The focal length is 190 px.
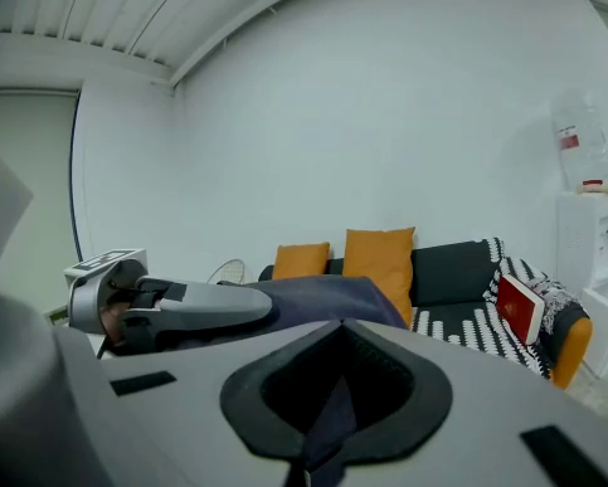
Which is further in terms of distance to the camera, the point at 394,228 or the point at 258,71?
the point at 258,71

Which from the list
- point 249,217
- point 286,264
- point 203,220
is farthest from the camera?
point 203,220

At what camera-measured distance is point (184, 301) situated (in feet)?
0.412

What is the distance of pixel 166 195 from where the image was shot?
1.915m

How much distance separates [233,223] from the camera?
1.586 meters

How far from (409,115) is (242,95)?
1.343 m

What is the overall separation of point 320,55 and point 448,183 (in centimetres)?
121.2

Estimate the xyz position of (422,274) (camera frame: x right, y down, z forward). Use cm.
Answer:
(61.7, 18.0, 87.9)

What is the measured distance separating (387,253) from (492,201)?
0.653 m

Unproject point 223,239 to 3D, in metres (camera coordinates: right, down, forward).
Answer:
(-0.719, -0.027, 1.688)

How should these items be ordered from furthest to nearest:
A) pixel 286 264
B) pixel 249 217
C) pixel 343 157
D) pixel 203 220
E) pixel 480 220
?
pixel 203 220 > pixel 249 217 > pixel 286 264 > pixel 343 157 > pixel 480 220

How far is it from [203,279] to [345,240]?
1623 millimetres

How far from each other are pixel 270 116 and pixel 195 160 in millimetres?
988

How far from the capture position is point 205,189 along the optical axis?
1.717 metres

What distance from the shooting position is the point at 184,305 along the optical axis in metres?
0.124

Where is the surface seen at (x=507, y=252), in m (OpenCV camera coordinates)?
(1.078, 0.077, 0.668)

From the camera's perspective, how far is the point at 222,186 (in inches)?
62.59

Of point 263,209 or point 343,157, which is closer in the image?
point 343,157

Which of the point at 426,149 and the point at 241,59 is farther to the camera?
the point at 241,59

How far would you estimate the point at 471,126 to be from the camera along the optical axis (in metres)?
0.644

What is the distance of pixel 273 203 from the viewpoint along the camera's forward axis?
1.345 meters

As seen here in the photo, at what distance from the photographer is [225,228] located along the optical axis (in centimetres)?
164.5

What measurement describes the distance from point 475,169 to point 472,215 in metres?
0.254
